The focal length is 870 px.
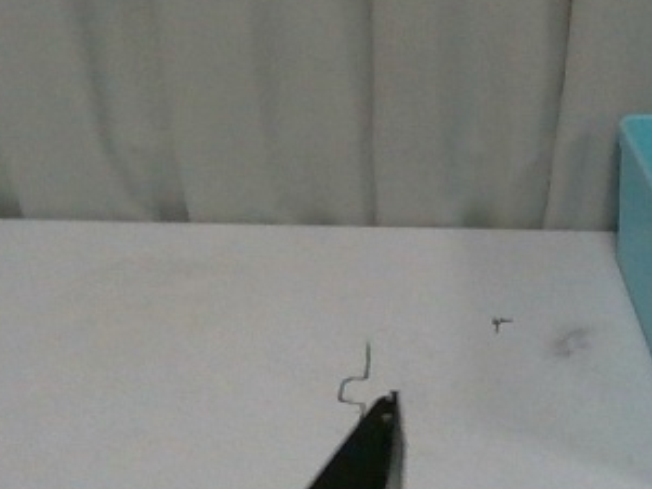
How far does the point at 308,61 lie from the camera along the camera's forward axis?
54.5cm

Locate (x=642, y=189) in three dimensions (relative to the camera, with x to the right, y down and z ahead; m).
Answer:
(0.180, -0.031, 0.475)

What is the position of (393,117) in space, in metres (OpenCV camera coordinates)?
(0.044, -0.082, 0.560)

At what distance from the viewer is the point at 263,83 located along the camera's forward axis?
0.556 metres

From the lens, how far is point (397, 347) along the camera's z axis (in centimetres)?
51.1

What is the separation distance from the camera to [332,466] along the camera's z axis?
0.087m

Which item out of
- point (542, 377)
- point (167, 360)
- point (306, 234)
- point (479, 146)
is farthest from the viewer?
point (306, 234)

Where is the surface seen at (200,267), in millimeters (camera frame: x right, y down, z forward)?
(-82, 15, 596)

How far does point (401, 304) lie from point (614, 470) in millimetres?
176

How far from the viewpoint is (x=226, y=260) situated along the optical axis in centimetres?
59.9

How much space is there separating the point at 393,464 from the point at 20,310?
1.698 feet

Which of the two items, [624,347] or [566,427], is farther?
[624,347]

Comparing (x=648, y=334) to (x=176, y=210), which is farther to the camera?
(x=176, y=210)

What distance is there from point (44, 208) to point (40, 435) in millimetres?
222

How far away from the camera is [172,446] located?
0.461 meters

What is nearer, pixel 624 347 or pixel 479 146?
pixel 624 347

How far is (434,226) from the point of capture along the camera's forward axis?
61.8cm

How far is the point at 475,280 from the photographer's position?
22.08 inches

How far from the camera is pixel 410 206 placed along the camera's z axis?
0.608m

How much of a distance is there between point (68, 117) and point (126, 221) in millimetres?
93

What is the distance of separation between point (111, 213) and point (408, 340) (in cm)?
25.4

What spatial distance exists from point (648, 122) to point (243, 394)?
29.4 centimetres

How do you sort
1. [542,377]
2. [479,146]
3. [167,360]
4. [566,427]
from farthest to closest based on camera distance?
[479,146]
[167,360]
[542,377]
[566,427]
